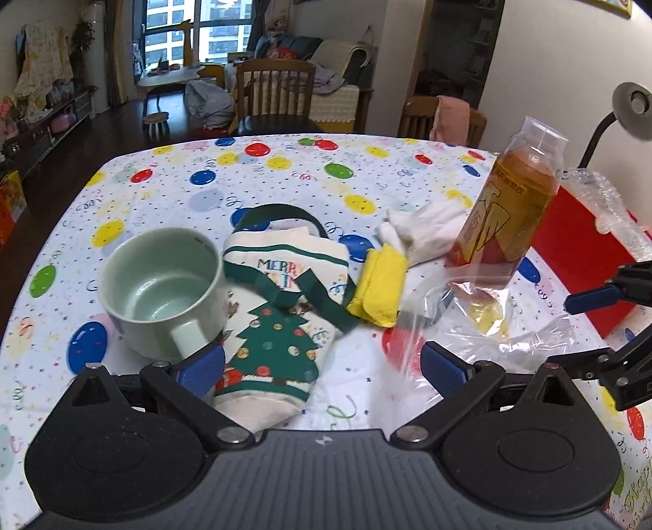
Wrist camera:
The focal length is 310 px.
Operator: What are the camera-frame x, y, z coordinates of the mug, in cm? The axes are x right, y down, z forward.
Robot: (-12.5, 1.5, 21.3)
